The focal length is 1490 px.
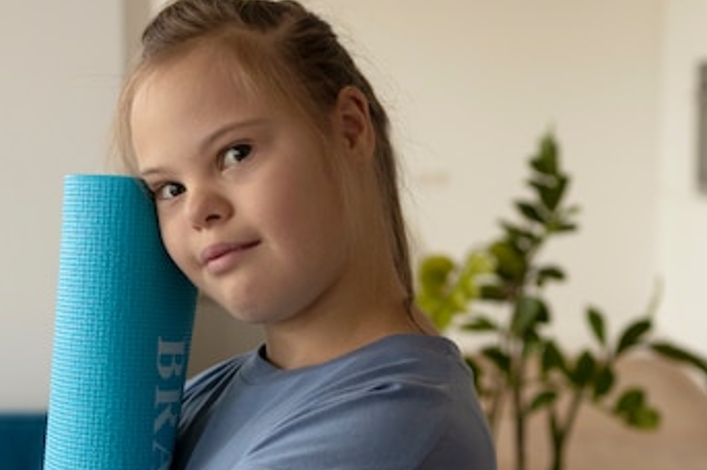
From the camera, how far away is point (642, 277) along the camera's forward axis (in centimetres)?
781

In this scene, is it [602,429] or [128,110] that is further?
[602,429]

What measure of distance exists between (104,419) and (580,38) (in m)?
6.91

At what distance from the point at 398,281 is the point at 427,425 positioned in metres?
0.18

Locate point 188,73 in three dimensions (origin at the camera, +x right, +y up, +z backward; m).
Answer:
(-0.11, 0.11, -0.99)

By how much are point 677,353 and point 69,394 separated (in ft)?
8.37

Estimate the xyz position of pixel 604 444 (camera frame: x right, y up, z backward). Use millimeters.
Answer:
(993, -826, -5833)

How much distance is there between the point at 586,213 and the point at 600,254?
0.23 meters

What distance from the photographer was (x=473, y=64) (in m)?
7.70

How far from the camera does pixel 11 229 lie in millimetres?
2586

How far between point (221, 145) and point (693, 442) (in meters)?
5.16

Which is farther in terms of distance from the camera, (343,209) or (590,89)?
(590,89)

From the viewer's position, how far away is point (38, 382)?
8.70ft

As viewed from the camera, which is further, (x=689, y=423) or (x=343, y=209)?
(x=689, y=423)

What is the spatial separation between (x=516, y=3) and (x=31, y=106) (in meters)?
5.41

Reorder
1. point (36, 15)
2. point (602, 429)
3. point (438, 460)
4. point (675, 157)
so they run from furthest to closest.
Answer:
point (675, 157) > point (602, 429) > point (36, 15) > point (438, 460)

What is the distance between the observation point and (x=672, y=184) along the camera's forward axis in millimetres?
7466

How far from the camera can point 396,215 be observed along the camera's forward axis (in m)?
1.09

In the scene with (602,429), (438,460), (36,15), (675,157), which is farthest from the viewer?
(675,157)

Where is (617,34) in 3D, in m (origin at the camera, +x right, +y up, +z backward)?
(1.36, 1.04, -7.73)

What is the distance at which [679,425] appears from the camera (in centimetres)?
613

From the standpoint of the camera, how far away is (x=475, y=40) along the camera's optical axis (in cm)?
769

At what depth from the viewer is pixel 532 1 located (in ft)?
25.3
